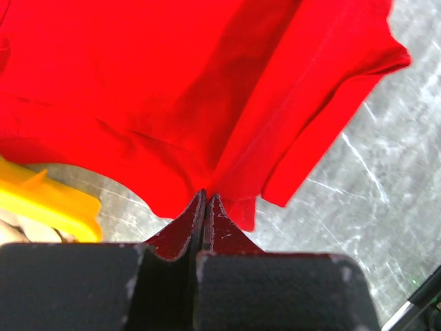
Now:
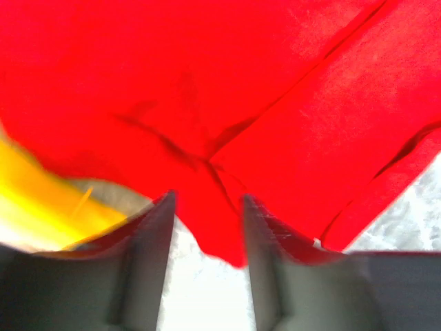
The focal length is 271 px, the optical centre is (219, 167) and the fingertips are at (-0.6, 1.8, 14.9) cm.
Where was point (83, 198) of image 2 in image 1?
[36, 177]
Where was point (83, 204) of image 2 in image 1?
[35, 181]
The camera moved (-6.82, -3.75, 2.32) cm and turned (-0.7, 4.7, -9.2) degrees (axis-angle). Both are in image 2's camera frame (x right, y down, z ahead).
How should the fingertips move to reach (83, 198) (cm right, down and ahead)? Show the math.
Match in image 1: (36, 177)
Lens distortion: small
With the camera's turn undone = (36, 177) rotated by (0.7, -4.7, 9.2) degrees = (3, 141)
Shift in x = 3 - 83 = -80 px
Pixels from centre = 3 - 219 = -216 px
Depth = (focal length * move right - pixels from centre * move ahead) / shift = (271 * (-6.82) - (-216) * 2.32) / (-80) = (-1848.22 - (-501.12)) / (-80) = -1347.1 / (-80) = 16.8 cm
Right of the camera = (x - centre x) * depth / focal length = (83 - 219) * 16.8 / 271 = -8.4 cm
Down from the camera = (y - centre y) * depth / focal length = (198 - 167) * 16.8 / 271 = 1.9 cm
From the fingertips = (right, down, depth) - fingertips = (-8.4, 1.9, 16.8) - (-0.6, 1.8, 14.9) = (-7.8, 0.1, 1.9) cm
Between the fingers? no
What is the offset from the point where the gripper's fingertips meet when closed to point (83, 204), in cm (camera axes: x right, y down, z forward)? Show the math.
Match in image 1: (35, 181)
Lens distortion: small
With the camera's turn undone = (35, 181) rotated by (0.7, -4.7, 9.2) degrees = (1, 145)
Shift in x = 1 - 83 = -82 px
Pixels from centre = 1 - 219 = -218 px
Depth = (focal length * move right - pixels from centre * move ahead) / shift = (271 * (-6.82) - (-218) * 2.32) / (-82) = (-1848.22 - (-505.76)) / (-82) = -1342.46 / (-82) = 16.4 cm
Right of the camera = (x - centre x) * depth / focal length = (83 - 219) * 16.4 / 271 = -8.2 cm
Down from the camera = (y - centre y) * depth / focal length = (204 - 167) * 16.4 / 271 = 2.2 cm
From the fingertips = (right, down, depth) - fingertips = (-8.2, 2.2, 16.4) - (-0.6, 1.8, 14.9) = (-7.6, 0.4, 1.5) cm
Between the fingers? no
